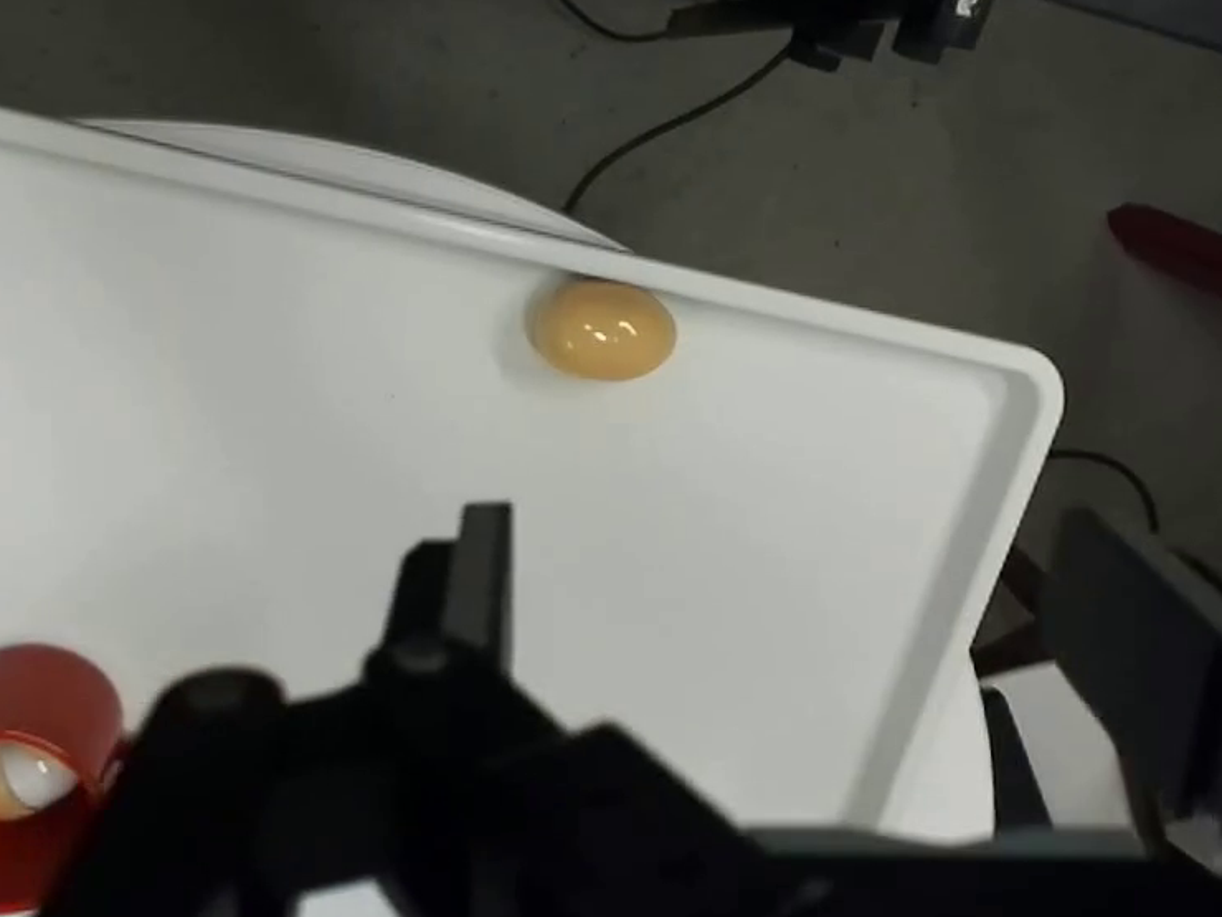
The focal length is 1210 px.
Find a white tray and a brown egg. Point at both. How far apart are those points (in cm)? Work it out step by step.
White tray: at (80, 379), depth ≈ 54.9 cm
Brown egg: at (600, 321), depth ≈ 53.9 cm
Offset across the image ≈ 23.6 cm
Depth offset = 54.9 - 53.9 = 1.0 cm
Total distance = sqrt(offset across the image^2 + depth offset^2) = sqrt(23.6^2 + 1.0^2) = 23.6 cm
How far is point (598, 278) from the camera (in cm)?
55.1
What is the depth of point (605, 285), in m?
0.547
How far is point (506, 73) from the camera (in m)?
1.332
